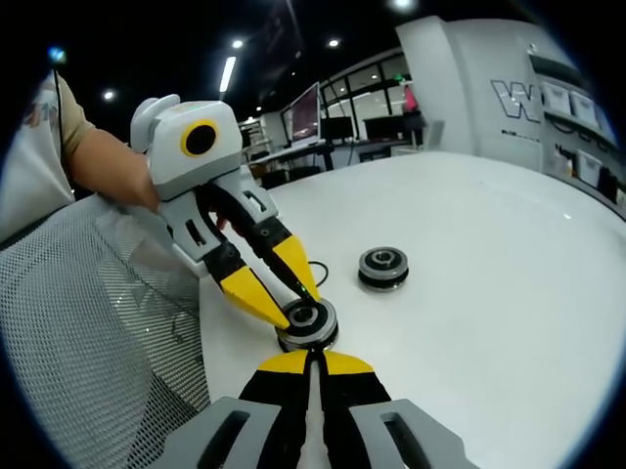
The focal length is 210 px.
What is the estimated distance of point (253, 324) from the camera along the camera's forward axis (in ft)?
0.50

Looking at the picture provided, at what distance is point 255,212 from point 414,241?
168 millimetres

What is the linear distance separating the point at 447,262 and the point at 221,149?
0.708 ft

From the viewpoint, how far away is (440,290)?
0.14 m

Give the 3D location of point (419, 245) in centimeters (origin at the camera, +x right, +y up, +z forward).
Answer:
(11.0, 0.1, 20.3)

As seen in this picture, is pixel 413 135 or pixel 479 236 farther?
pixel 413 135

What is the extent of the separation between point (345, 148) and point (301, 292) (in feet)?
7.02

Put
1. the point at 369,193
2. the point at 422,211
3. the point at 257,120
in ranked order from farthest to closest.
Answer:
the point at 257,120 > the point at 369,193 > the point at 422,211

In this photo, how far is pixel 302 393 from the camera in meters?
0.06

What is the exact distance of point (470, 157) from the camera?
0.70m

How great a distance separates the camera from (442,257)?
177 millimetres

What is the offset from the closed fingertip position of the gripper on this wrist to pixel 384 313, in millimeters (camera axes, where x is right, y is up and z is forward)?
(46, 14, 14)

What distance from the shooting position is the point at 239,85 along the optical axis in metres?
2.74

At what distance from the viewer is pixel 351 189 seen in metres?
0.44

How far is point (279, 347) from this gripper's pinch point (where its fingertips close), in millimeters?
31

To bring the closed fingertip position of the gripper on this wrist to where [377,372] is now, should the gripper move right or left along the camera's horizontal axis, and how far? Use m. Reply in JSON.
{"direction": "right", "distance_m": 0.031}

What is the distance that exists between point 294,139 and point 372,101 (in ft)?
10.53

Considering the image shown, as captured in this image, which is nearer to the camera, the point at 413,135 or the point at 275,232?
the point at 275,232

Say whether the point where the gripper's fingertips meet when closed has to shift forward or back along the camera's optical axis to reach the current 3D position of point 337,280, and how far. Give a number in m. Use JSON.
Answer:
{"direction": "forward", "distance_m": 0.056}

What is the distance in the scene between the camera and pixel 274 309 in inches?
4.58

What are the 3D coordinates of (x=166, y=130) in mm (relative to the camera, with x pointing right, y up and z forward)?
(-91, 71, 86)

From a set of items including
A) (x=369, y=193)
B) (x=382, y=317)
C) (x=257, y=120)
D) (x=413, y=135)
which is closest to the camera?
(x=382, y=317)

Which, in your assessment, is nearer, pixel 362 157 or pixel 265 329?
pixel 265 329

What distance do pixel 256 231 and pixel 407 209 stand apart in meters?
0.24

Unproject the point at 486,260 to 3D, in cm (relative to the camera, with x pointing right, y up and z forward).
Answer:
(17.0, -1.4, 15.5)

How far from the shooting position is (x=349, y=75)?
2960 millimetres

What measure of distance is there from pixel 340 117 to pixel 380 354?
2891 millimetres
